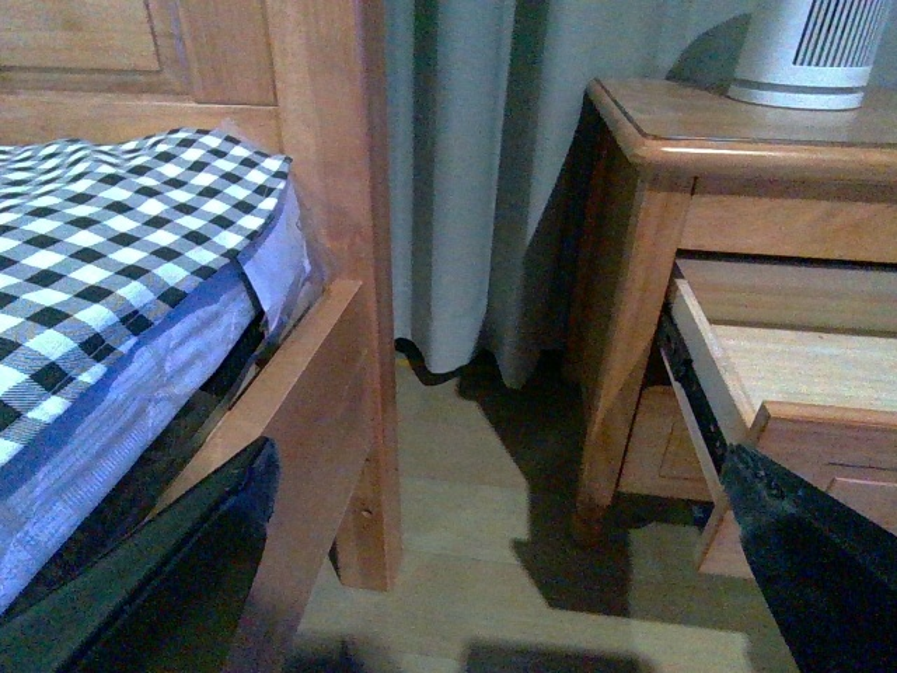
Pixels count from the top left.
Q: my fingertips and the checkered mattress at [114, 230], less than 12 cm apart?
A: no
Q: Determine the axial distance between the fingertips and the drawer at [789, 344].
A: roughly 28.8 cm
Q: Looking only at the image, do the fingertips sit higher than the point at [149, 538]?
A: yes
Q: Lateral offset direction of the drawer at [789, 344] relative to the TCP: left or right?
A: right
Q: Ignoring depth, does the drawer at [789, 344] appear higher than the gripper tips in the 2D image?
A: yes
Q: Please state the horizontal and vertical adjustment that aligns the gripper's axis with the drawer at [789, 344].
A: 25.2 cm to the right and 14.1 cm down
